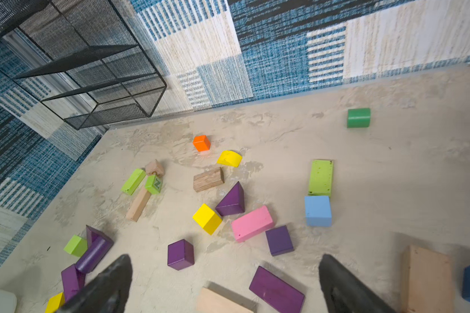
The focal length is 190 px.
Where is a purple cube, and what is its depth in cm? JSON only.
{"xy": [181, 259], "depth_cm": 27.8}
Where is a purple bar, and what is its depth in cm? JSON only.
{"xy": [271, 289], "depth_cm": 22.8}
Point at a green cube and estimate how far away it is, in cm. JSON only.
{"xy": [320, 183], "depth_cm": 28.2}
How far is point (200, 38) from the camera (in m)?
0.450
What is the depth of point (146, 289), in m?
0.301
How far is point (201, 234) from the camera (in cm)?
32.3
